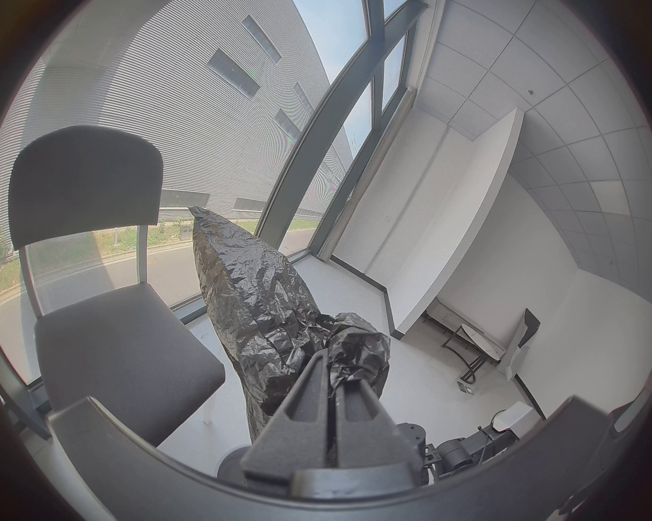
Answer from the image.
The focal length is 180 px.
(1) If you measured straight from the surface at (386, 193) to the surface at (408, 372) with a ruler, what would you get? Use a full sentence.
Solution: The direct distance between the surface at (386, 193) and the surface at (408, 372) works out to 2.39 meters.
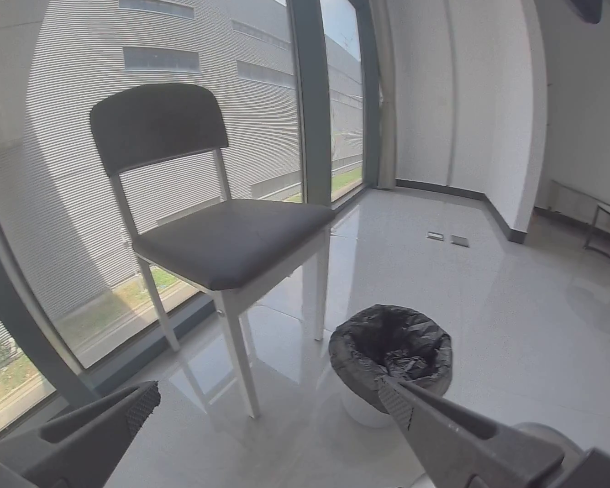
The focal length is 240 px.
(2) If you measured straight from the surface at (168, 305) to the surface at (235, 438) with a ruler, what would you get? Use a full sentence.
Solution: The direct distance between the surface at (168, 305) and the surface at (235, 438) works out to 0.54 meters.
